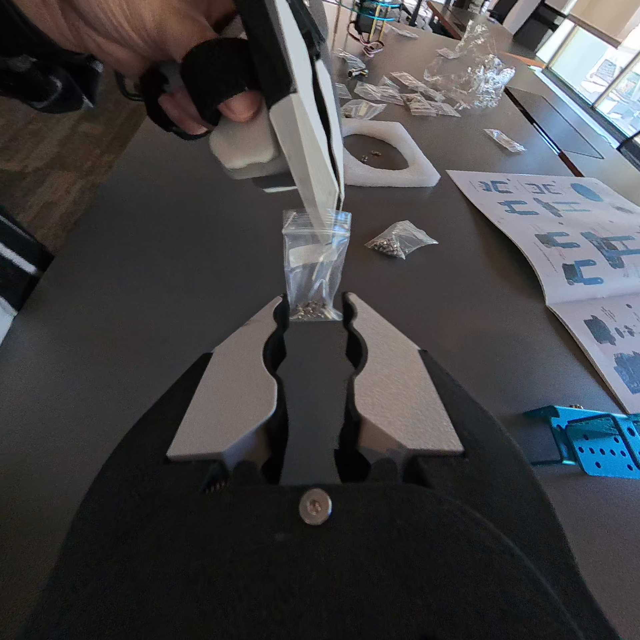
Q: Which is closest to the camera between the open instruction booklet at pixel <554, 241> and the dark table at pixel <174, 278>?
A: The dark table, it seems.
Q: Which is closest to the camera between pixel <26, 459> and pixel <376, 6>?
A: Pixel <26, 459>, it seems.
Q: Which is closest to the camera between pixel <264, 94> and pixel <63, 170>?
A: Pixel <264, 94>, it seems.
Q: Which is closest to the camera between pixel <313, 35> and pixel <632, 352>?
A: Pixel <313, 35>, it seems.
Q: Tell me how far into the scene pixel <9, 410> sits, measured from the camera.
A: 5.1 inches from the camera.
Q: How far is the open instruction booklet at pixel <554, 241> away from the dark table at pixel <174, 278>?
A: That's roughly 14.3 inches.
